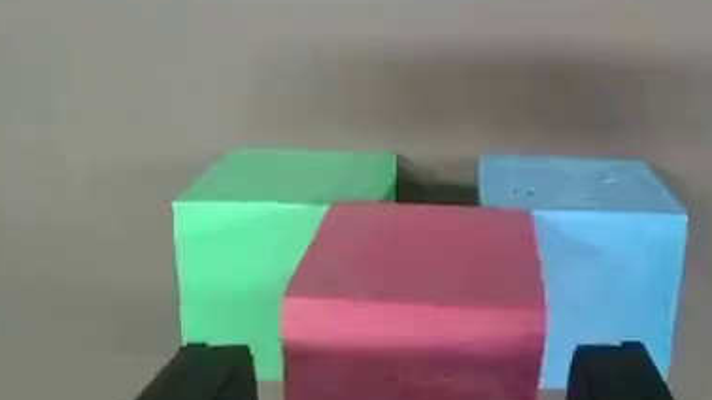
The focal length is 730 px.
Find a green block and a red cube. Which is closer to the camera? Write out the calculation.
Green block: pixel (246, 219), depth ≈ 21.8 cm
Red cube: pixel (414, 312), depth ≈ 16.1 cm
Compare the depths: 16.1 < 21.8
Answer: red cube
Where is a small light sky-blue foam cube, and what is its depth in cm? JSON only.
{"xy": [612, 227], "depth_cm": 21.8}
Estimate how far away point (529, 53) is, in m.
0.262
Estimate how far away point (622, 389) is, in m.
0.119
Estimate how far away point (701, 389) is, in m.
0.295
